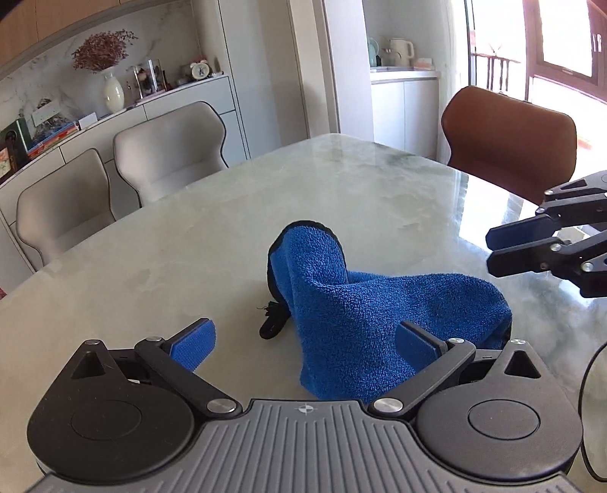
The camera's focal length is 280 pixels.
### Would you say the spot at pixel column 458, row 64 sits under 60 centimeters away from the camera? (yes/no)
No.

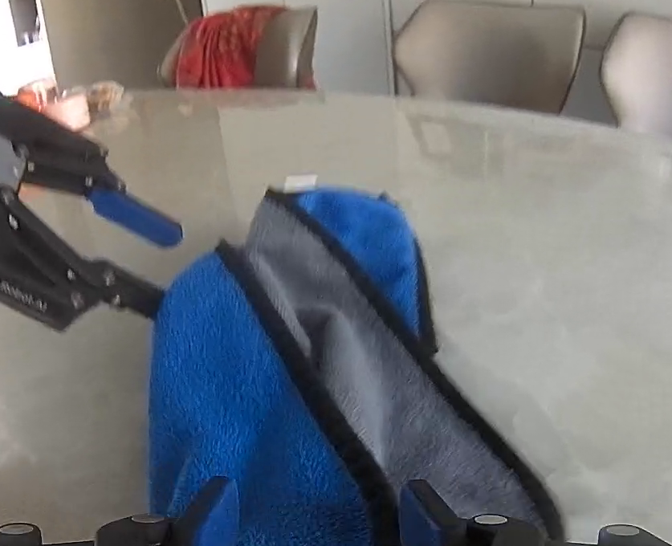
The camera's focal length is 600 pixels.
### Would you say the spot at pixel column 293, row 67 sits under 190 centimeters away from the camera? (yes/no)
Yes.

